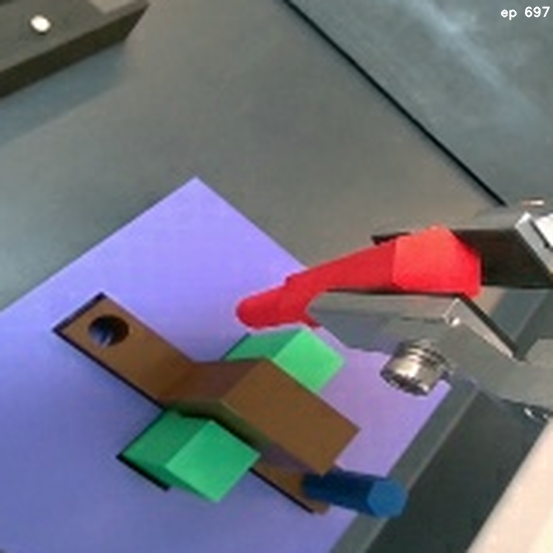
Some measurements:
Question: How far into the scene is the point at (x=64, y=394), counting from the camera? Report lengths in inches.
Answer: 11.6 inches

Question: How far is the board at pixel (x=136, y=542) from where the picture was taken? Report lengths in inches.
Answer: 11.6 inches

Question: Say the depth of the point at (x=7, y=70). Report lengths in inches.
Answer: 12.9 inches

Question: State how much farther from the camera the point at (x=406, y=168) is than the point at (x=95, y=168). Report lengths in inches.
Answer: 4.9 inches

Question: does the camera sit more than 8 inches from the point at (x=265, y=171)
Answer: yep

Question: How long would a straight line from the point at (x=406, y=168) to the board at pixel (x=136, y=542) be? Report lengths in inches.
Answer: 15.1 inches

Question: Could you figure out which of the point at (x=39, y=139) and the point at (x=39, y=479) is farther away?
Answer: the point at (x=39, y=139)

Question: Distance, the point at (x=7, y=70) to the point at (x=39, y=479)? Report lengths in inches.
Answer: 10.4 inches

